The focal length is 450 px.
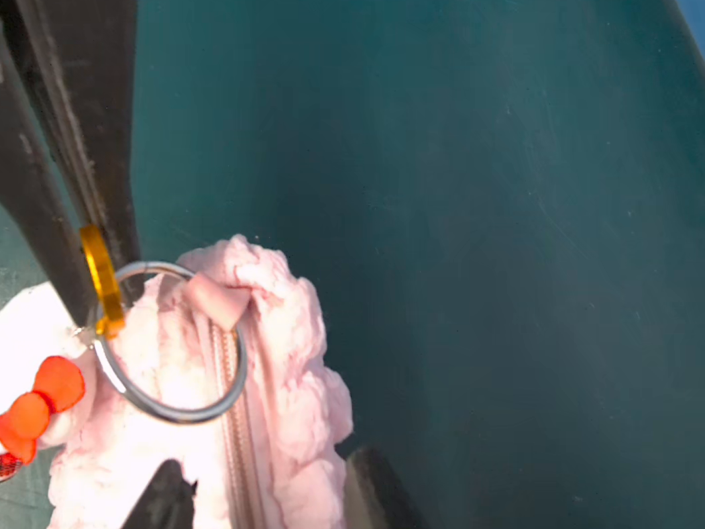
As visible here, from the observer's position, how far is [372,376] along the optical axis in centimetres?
30.6

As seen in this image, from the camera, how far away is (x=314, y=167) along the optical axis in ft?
1.110

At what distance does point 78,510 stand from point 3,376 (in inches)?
2.08

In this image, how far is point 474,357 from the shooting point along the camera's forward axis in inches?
13.24

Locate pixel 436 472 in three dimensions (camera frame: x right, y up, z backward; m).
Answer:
(0.047, -0.118, -0.303)

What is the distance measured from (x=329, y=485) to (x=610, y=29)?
528mm

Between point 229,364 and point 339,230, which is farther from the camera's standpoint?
point 339,230

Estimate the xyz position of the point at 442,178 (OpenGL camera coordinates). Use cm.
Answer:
(6.5, 6.4, -37.5)

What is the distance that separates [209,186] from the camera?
11.94 inches

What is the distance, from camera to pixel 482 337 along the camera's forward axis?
0.343 m

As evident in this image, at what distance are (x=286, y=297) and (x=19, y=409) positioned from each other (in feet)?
0.290

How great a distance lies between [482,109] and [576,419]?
232 mm

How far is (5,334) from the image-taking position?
0.138 metres

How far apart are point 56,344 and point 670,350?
1.364ft

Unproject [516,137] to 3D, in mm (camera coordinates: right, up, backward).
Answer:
(132, 101, -416)

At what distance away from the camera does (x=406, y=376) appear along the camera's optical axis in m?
0.314

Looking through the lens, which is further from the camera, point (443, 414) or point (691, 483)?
point (691, 483)

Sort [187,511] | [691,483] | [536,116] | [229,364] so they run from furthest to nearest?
[536,116], [691,483], [229,364], [187,511]

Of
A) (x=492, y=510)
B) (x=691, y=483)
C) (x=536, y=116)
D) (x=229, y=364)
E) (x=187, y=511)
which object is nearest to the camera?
(x=187, y=511)

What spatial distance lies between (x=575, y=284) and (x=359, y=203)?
6.83 inches

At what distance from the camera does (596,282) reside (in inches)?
15.49

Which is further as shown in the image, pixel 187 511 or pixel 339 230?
pixel 339 230

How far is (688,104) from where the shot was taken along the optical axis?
1.653ft
